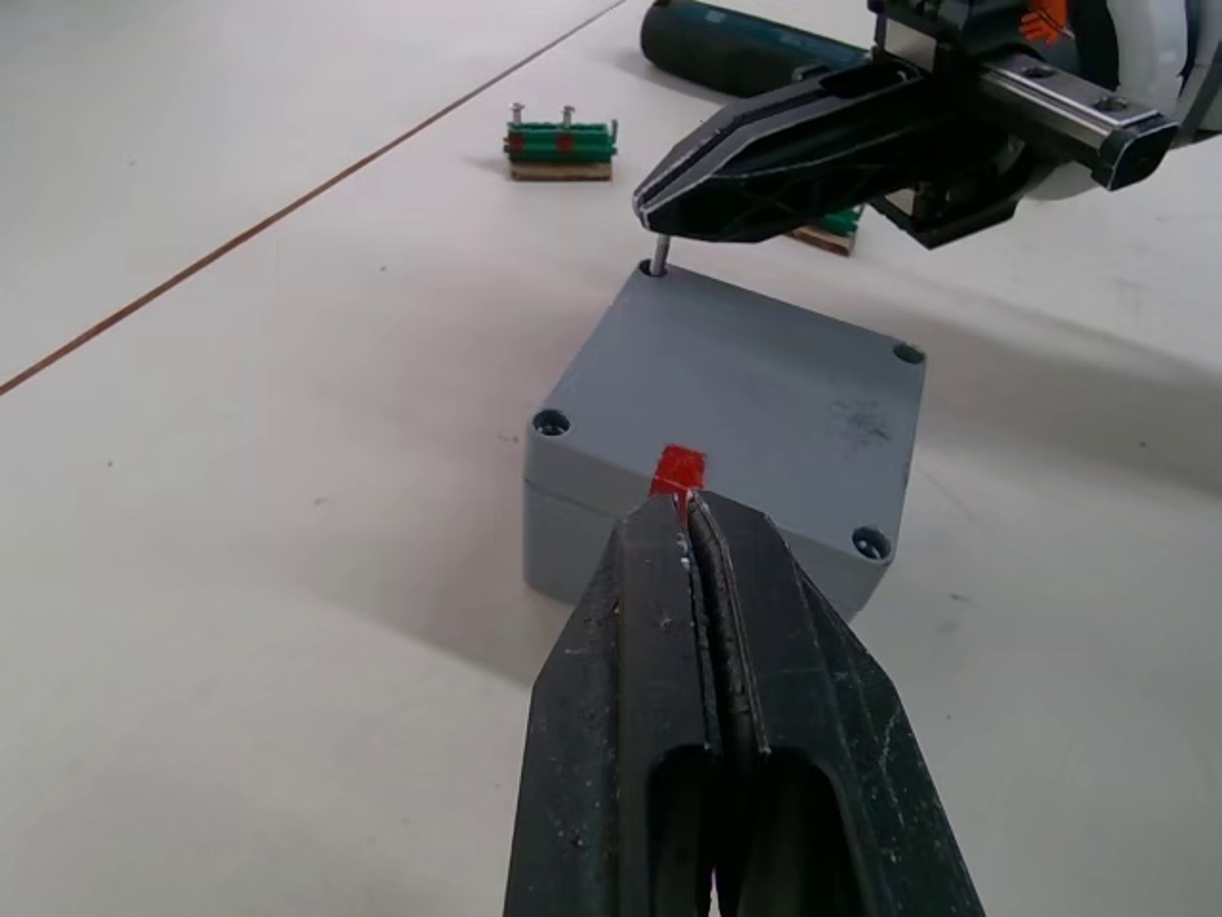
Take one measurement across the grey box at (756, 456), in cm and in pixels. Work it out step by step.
Real size ≈ 7.9 cm
Edge pixels: (533, 419), (906, 481)
Apparent size = √((906 - 533)² + (481 - 419)²) = 378 px
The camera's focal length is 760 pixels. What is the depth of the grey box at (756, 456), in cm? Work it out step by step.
Distance = focal length × real size / apparent size = 760 × 7.9 / 378 = 15.9 cm
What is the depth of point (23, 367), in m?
0.219
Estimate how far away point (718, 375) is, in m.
0.170
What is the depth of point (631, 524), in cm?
8.2
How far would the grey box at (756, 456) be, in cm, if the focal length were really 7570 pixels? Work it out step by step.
Distance = focal length × real size / apparent size = 7570 × 7.9 / 378 = 158.2 cm
